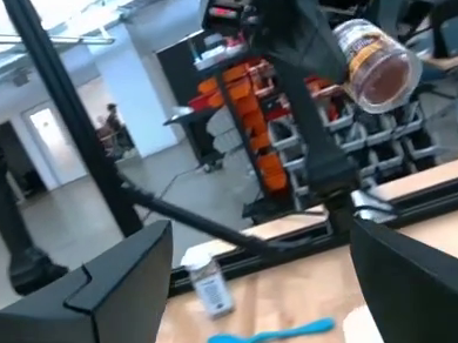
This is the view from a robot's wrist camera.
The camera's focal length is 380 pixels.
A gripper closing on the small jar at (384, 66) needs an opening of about 48 millimetres.
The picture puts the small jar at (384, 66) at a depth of 211 millimetres.
